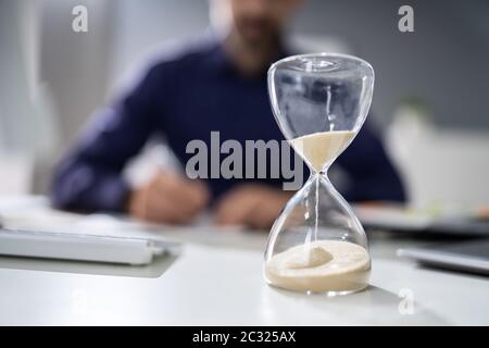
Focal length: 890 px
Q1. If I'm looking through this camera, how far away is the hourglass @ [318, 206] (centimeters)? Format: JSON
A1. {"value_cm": 57.1}

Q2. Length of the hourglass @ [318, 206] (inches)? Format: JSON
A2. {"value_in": 5.8}

